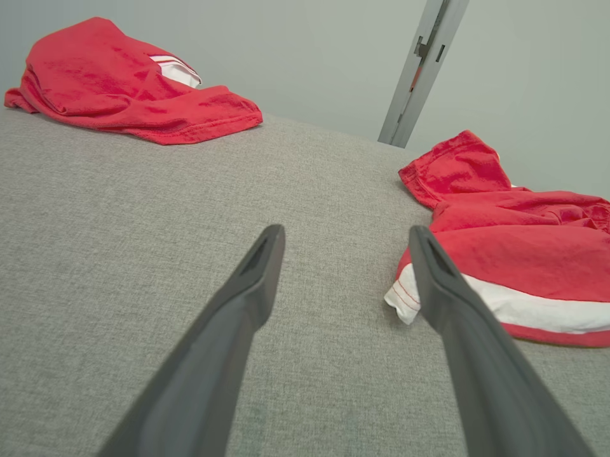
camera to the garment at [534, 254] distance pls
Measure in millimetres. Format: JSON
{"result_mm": 235}

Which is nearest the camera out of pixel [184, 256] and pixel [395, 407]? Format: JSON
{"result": "pixel [395, 407]"}

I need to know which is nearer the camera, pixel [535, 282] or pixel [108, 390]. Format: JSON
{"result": "pixel [108, 390]"}

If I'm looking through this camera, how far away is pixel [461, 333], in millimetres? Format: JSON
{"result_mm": 65}

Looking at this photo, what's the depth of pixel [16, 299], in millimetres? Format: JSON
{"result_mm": 178}

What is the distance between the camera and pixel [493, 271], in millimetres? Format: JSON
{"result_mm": 227}

